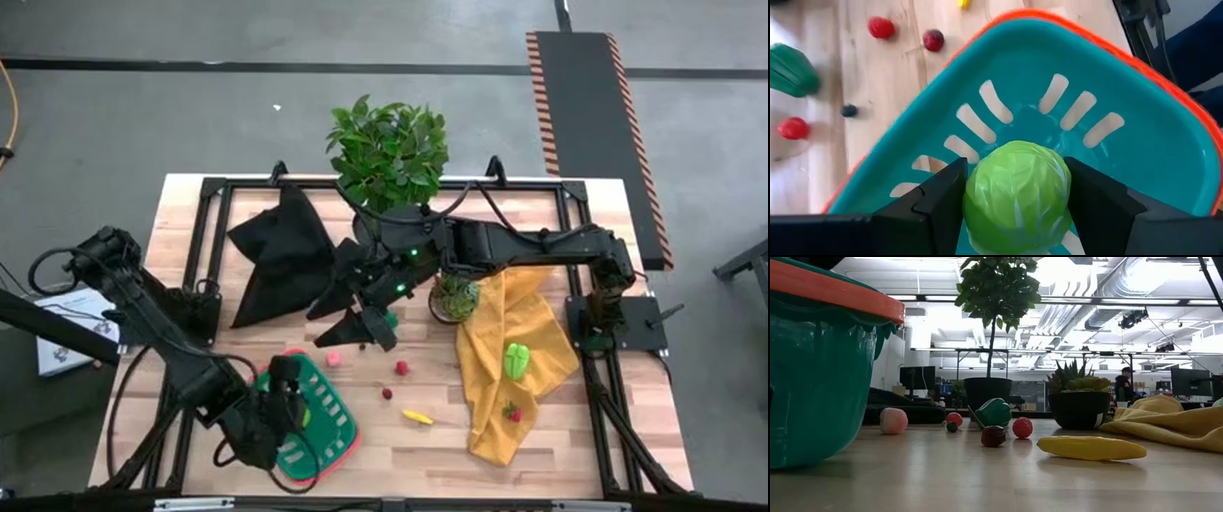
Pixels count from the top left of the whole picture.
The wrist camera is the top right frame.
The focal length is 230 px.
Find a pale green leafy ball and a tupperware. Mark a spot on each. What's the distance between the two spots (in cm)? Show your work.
Pale green leafy ball: at (1017, 195), depth ≈ 7.8 cm
Tupperware: at (1138, 163), depth ≈ 18.0 cm
Gap in the image plane ≈ 10.5 cm
Depth gap = 18.0 − 7.8 = 10.2 cm
Distance = √(gap in the image plane² + depth gap²) = √(10.5² + 10.2²) = 14.6 cm
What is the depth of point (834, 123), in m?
0.252
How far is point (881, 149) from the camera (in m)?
0.133
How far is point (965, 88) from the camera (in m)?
0.162
